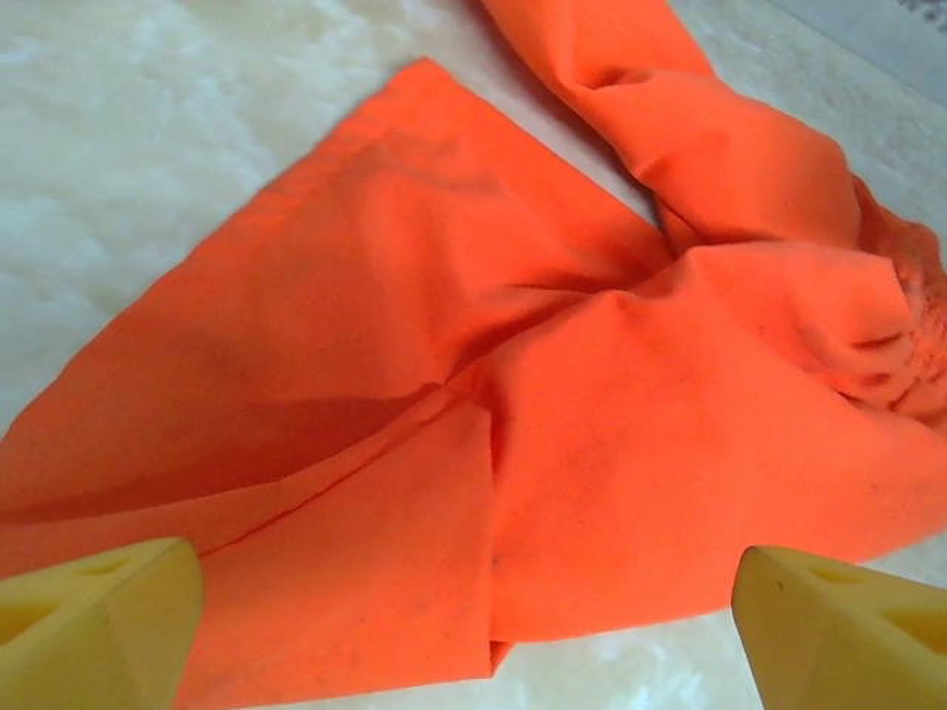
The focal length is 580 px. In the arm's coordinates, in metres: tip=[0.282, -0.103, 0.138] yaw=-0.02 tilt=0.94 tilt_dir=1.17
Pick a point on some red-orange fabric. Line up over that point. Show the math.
Red-orange fabric: at (452, 413)
Spot straight below the gripper: (321, 582)
Offset right in the picture ≈ 0.045 m
Offset up in the picture ≈ 0.061 m
Picture right, in the arm's axes = (cos(yaw), sin(yaw)) = (cos(-0.02), sin(-0.02)) = (1.000, -0.020)
Picture up, in the arm's axes = (-sin(yaw), cos(yaw)) = (0.020, 1.000)
Move = offset right × picture right + offset up × picture up = 0.045 × (1.000, -0.020) + 0.061 × (0.020, 1.000) = (0.046, 0.060) m
New position = tip + move = (0.282, -0.103) + (0.046, 0.060) = (0.328, -0.043) m
Length of the move = √(0.046² + 0.060²) = 0.076 m
Lined up to begin with (within 0.02 m)? 0.076 ≥ 0.02, so no
